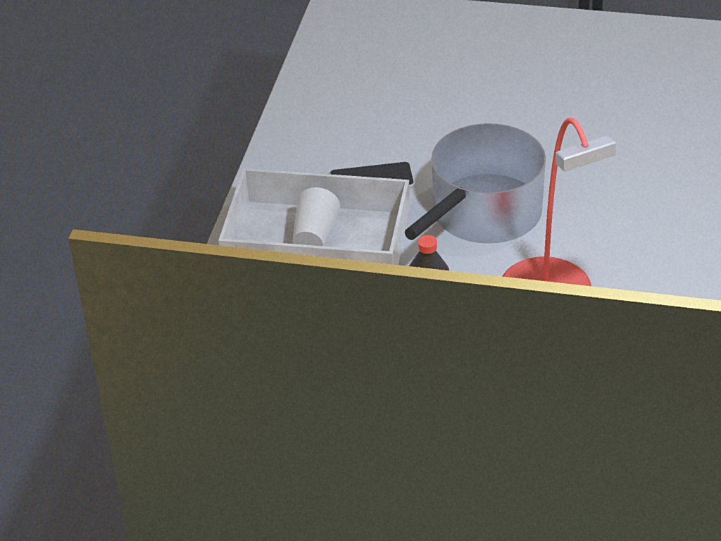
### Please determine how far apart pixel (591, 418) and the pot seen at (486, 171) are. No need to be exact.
3 feet

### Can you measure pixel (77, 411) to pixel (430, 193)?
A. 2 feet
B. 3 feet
B. 3 feet

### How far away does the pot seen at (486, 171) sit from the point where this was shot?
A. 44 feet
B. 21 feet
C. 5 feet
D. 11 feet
D. 11 feet

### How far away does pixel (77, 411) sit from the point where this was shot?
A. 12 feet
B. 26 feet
A. 12 feet

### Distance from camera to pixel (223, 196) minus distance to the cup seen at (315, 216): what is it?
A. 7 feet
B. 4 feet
B. 4 feet

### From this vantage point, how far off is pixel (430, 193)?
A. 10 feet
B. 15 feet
A. 10 feet

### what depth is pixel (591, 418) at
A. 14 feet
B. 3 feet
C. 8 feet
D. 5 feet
C. 8 feet

